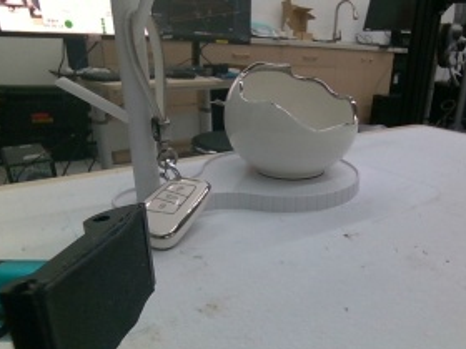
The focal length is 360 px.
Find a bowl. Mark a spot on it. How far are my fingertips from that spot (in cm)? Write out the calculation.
Where the fingertips would meet: at (318, 223), depth ≈ 11.4 cm
Bowl: at (290, 122), depth ≈ 31.3 cm
Ahead = object depth - fingertip depth = 31.3 - 11.4 = 19.9 cm
Right of the fingertips ≈ -0.8 cm
Down from the fingertips ≈ -7.5 cm
Straight-line distance = √(ahead² + right² + down²) = √(19.9² + (-0.8)² + (-7.5)²) = 21.3 cm
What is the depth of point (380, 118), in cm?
320.1
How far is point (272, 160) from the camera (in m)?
0.34
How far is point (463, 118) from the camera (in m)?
3.76
